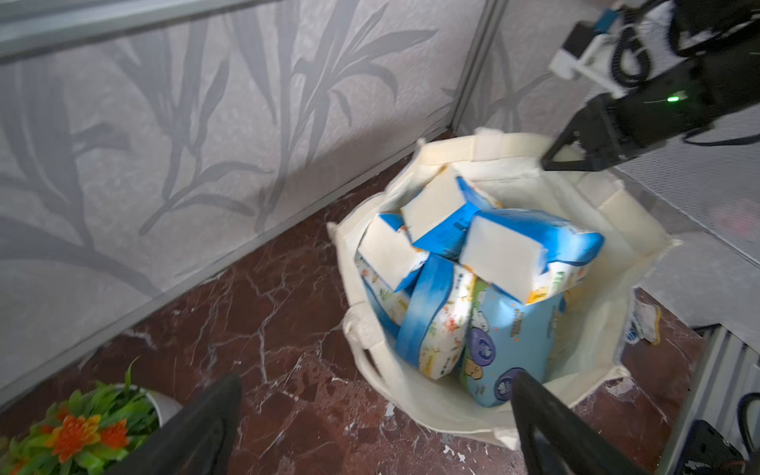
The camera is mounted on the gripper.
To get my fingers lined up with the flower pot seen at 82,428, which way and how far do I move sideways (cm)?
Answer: Left by 25.6cm
